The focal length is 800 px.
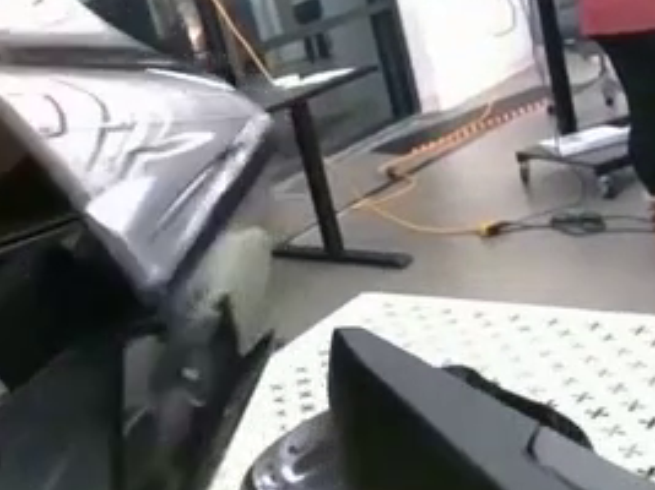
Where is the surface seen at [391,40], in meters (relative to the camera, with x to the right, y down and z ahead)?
(0.370, -1.269, 5.061)

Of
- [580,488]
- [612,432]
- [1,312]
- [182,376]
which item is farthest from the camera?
[612,432]

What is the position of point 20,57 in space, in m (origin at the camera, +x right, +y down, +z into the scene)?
(-0.038, -0.023, 0.093)

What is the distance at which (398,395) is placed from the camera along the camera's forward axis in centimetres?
8.5

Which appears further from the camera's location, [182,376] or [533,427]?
[182,376]

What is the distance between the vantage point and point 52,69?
0.305 feet

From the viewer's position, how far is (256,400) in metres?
0.332

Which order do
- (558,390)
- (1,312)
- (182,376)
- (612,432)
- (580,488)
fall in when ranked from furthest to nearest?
(558,390), (612,432), (1,312), (182,376), (580,488)

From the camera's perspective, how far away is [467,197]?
3.788m

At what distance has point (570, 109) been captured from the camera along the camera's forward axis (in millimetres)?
3664

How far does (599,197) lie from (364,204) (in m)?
1.106

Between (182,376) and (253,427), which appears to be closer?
(182,376)

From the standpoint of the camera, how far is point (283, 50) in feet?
15.151

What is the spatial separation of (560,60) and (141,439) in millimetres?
3675

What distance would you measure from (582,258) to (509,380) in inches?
105.78

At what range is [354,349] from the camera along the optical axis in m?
0.100

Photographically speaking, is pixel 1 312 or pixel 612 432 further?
pixel 612 432

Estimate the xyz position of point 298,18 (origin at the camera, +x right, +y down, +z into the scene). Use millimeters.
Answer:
(-183, -1326, 4666)

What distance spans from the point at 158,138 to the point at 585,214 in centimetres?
326.4

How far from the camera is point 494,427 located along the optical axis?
0.079 m

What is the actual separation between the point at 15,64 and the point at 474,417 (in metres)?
0.065

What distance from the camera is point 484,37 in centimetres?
510.4

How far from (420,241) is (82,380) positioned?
331.8cm
